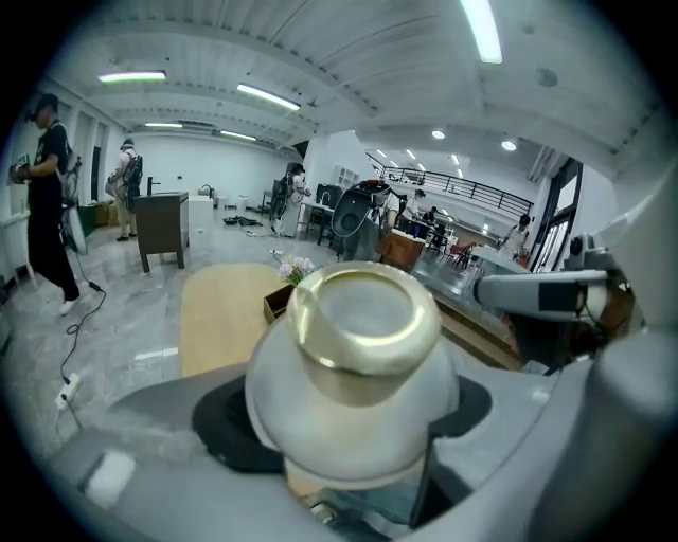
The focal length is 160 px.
Q1. At what distance from the camera does the spot at (270, 306) appear in m? A rough figure will do. Digits only.
A1. 0.5

Q2. Report the depth value at the spot at (288, 230). In m, please. A rough figure will do. Digits only.
A2. 3.2

Q3. How far do you reckon the spot at (288, 230) is from the spot at (324, 165) in m? A rough figure will do. Digits only.
A3. 1.9

Q4. how far away is the spot at (270, 306) from the spot at (300, 130)
In m, please. A rough figure will do. Digits only.
A4. 4.7

